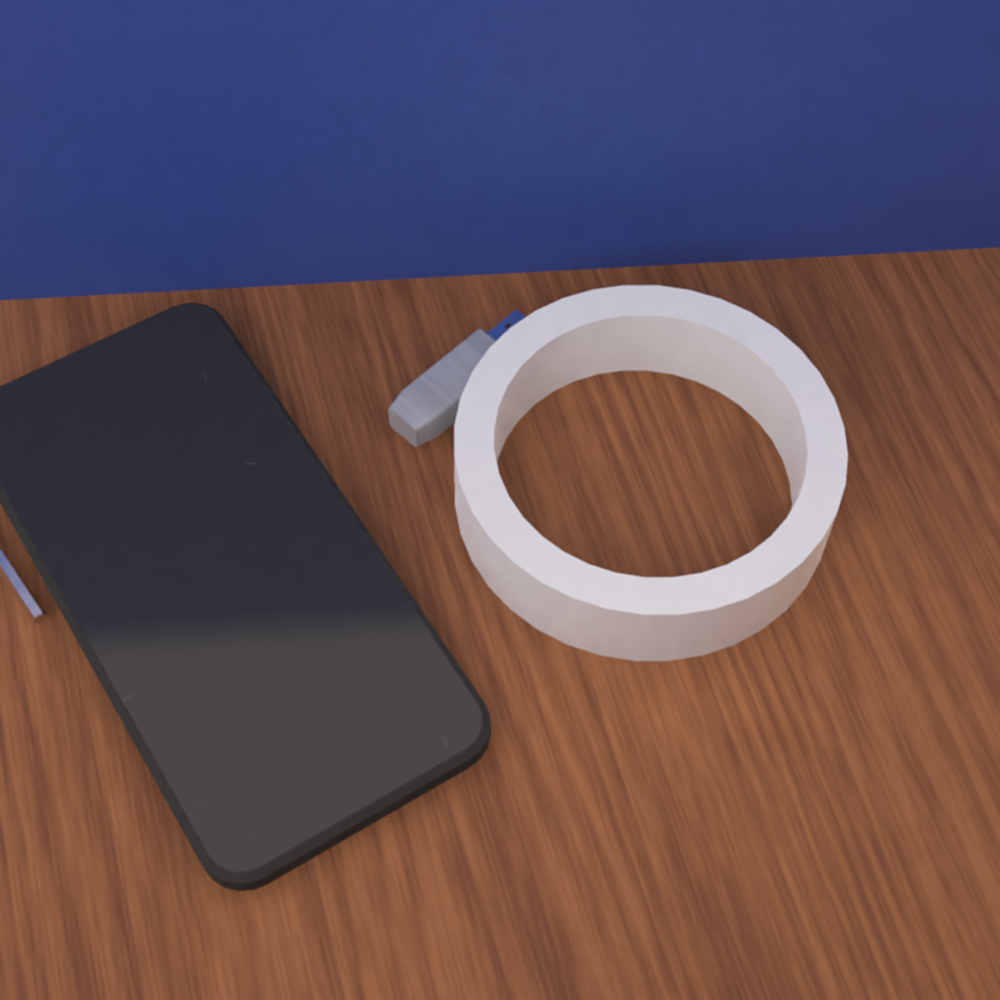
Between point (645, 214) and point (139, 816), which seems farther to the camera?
point (645, 214)

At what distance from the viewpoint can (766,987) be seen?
37.4cm

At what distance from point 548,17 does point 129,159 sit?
4.32 inches

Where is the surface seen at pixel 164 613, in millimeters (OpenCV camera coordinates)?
(-80, 27, 410)

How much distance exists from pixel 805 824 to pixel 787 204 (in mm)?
166

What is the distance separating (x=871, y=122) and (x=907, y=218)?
0.04 metres

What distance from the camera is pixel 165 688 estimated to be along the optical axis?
1.312 ft

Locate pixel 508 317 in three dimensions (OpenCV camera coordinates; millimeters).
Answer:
(2, -48, 456)

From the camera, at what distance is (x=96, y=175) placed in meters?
0.43

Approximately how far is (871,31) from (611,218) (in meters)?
0.09

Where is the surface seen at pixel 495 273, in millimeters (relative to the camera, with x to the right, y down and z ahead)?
(-1, -62, 475)

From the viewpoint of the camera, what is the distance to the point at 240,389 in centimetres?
44.4

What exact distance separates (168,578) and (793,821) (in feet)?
0.52

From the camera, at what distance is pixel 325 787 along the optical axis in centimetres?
38.8

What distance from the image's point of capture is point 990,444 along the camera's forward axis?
1.471 ft

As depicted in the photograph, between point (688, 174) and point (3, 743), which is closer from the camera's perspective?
point (3, 743)

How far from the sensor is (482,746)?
39.5 cm

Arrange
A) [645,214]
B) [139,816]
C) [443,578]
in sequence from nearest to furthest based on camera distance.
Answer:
[139,816] < [443,578] < [645,214]

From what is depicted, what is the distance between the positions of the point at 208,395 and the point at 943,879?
21.4 cm

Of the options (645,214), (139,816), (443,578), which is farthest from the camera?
(645,214)

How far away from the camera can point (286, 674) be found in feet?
1.32

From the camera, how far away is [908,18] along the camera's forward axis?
0.41 meters
